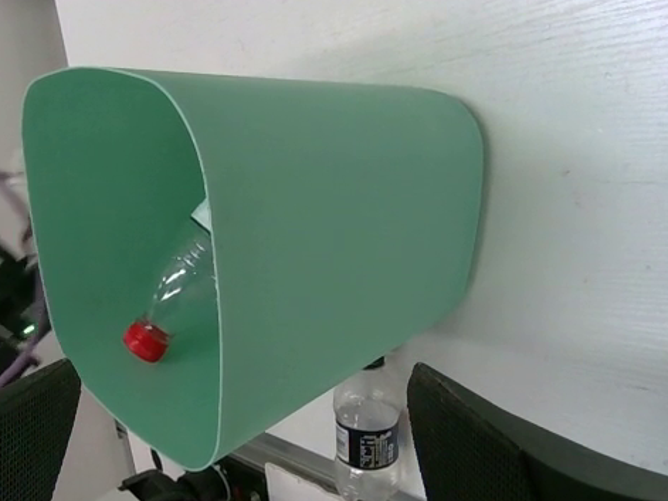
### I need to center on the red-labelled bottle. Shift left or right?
left

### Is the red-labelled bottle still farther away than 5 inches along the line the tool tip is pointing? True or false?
true

